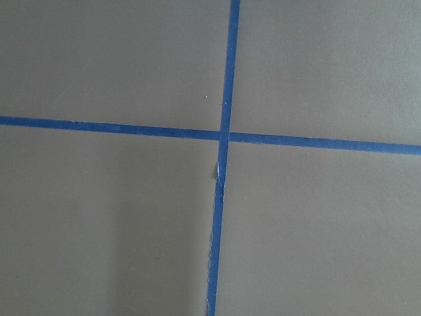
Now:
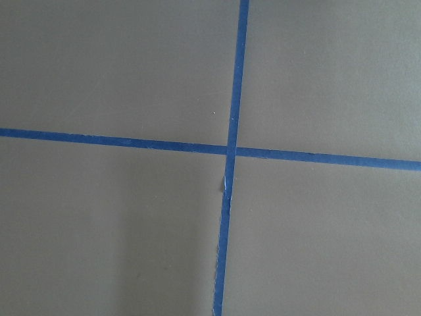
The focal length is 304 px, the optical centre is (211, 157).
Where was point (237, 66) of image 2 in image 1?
[229, 48]
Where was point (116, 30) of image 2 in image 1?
[103, 11]
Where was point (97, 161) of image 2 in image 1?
[85, 148]
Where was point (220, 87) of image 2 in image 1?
[212, 69]
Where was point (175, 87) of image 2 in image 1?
[165, 71]
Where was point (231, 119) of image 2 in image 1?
[224, 103]
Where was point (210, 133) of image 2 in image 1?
[202, 118]
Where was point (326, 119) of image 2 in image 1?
[323, 102]
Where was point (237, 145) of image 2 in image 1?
[230, 130]
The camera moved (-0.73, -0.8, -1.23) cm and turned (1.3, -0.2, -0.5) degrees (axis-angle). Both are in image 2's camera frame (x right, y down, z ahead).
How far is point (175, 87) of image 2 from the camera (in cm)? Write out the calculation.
Match in image 1: (165, 71)
Lens distortion: small
Corrected for the turn = (165, 71) rotated by (-1.3, 0.2, 0.5) degrees = (167, 78)
Shift in y = 78 - 87 = -9 px, too small to triangulate
Depth ≈ 35.0 cm
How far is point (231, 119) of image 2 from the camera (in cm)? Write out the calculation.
Match in image 1: (224, 103)
Lens distortion: small
Corrected for the turn = (224, 103) rotated by (-1.3, 0.2, 0.5) degrees = (225, 110)
Shift in y = 110 - 119 = -9 px, too small to triangulate
Depth ≈ 34.4 cm
